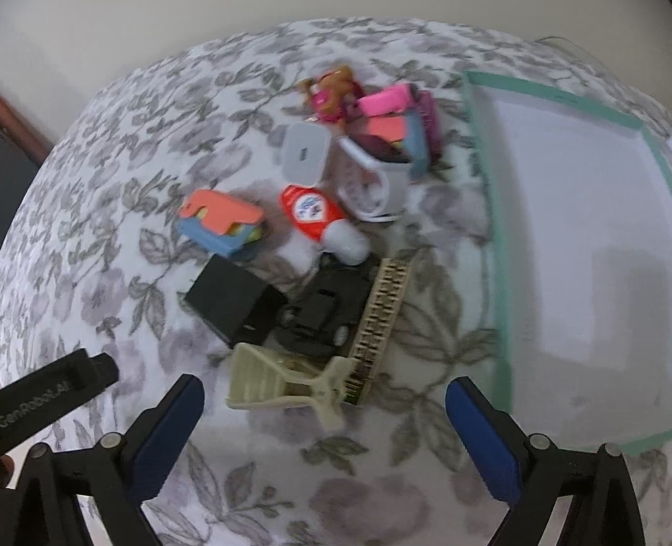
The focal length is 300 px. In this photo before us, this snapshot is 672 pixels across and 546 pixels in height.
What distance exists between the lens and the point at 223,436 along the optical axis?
0.156m

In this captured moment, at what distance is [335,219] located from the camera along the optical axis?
0.571 ft

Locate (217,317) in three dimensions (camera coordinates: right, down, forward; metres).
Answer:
(-0.066, 0.025, 0.158)

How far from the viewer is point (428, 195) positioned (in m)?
0.196

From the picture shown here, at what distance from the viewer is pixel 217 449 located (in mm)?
153

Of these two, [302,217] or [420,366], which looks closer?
[420,366]

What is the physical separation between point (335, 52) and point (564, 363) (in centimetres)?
38.1

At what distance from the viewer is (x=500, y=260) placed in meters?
0.150

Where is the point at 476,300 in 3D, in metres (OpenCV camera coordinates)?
(0.083, 0.015, 0.164)

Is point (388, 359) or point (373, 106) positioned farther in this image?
point (373, 106)

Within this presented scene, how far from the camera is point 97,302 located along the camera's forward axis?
0.216m

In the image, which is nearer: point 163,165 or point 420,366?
point 420,366

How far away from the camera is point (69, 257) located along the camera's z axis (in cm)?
25.2

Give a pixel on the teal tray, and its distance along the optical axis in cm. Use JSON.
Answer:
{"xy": [498, 259], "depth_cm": 15.7}

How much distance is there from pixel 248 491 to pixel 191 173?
26.4cm

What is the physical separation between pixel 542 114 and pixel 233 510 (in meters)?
0.404

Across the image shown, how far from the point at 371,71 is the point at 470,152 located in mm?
146

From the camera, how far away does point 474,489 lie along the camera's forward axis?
12.2 centimetres
